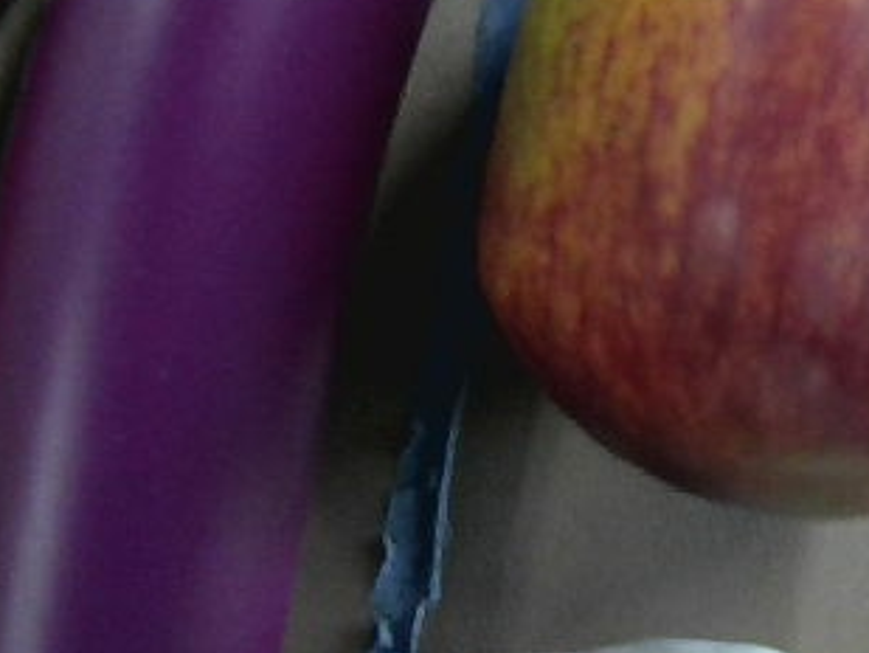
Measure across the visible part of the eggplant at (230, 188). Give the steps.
Actual size: about 4.1 cm
Edge pixels: (11, 132), (368, 224)
Size in the image = sqrt((368 - 11)^2 + (224 - 132)^2) = 369 px
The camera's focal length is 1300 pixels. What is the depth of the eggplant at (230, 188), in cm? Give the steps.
Depth = focal length * actual size / size in the image = 1300 * 4.1 / 369 = 14.4 cm
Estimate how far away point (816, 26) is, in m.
0.115
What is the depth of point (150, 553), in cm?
13.9
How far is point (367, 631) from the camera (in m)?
0.175
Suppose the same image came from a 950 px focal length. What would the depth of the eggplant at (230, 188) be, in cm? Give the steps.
Depth = focal length * actual size / size in the image = 950 * 4.1 / 369 = 10.6 cm
